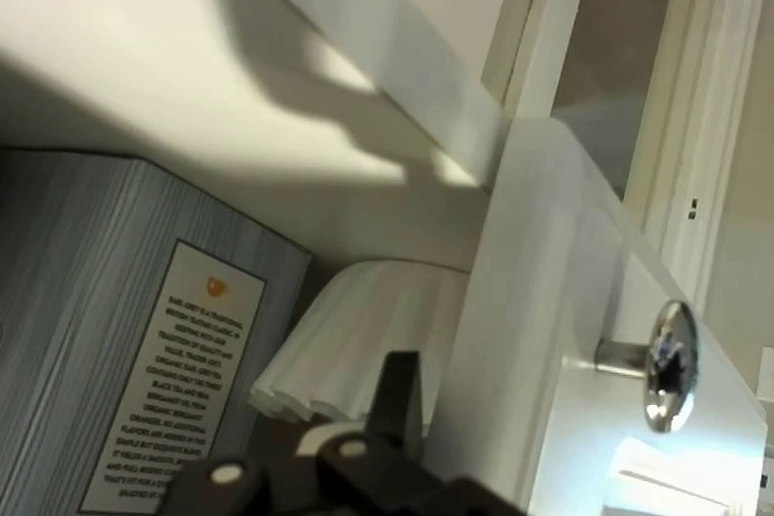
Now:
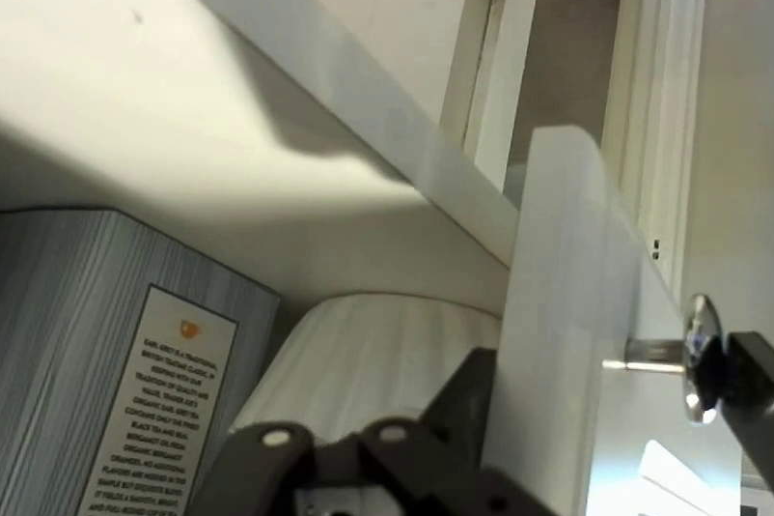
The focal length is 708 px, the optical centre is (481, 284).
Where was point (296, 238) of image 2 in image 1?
[333, 205]
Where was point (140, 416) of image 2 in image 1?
[161, 376]
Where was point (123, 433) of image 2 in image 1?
[143, 392]
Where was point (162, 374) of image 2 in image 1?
[186, 333]
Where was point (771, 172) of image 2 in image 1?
out of view
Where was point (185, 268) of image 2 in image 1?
[215, 222]
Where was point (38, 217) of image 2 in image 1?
[64, 160]
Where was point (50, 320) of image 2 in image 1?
[73, 272]
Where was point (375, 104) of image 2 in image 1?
[432, 80]
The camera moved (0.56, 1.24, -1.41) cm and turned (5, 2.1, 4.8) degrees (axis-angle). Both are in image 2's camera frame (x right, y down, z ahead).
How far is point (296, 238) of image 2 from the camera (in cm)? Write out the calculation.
In image 1: (333, 205)
Lens distortion: small
Corrected for the turn = (333, 205) rotated by (-5, -2.1, -4.8) degrees = (303, 280)
Disparity in y = 280 - 238 = 42 px
Pixels from centre = 280 - 284 = -4 px
Depth = (focal length · move down - pixels from centre · move ahead) / disparity = (708 · 1.24 - (-4) · (-1.41)) / 42 = (877.92 - 5.64) / 42 = 872.28 / 42 = 20.8 cm
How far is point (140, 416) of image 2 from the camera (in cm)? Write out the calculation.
In image 1: (161, 376)
Lens distortion: small
Corrected for the turn = (161, 376) rotated by (-5, -2.1, -4.8) degrees = (135, 471)
Disparity in y = 471 - 416 = 55 px
Pixels from centre = 471 - 284 = 187 px
Depth = (focal length · move down - pixels from centre · move ahead) / disparity = (708 · 1.24 - 187 · (-1.41)) / 55 = (877.92 - (-263.67)) / 55 = 1141.59 / 55 = 20.8 cm
